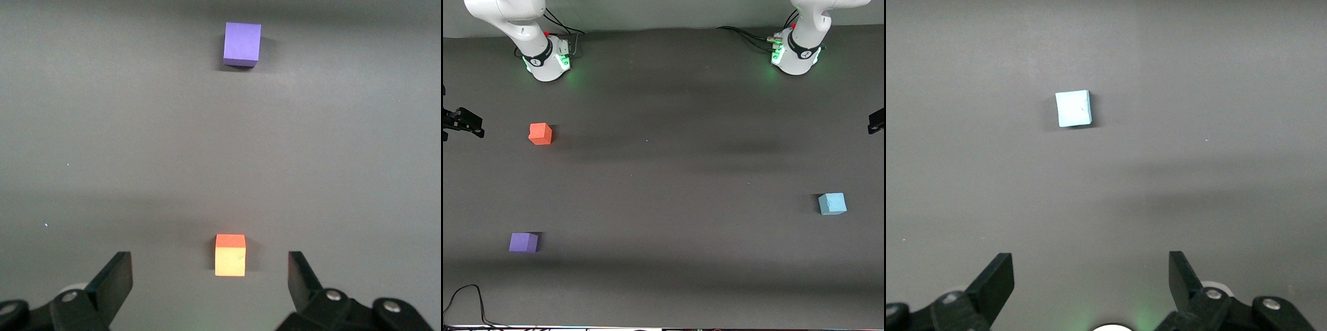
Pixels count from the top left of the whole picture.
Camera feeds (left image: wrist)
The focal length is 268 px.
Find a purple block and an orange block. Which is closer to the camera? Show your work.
Purple block: at (242, 43), depth ≈ 46.4 cm
Orange block: at (230, 255), depth ≈ 53.0 cm
Depths: 46.4 < 53.0
Closer: purple block
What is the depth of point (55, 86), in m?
0.54
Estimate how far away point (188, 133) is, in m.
0.55
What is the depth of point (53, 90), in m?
0.54
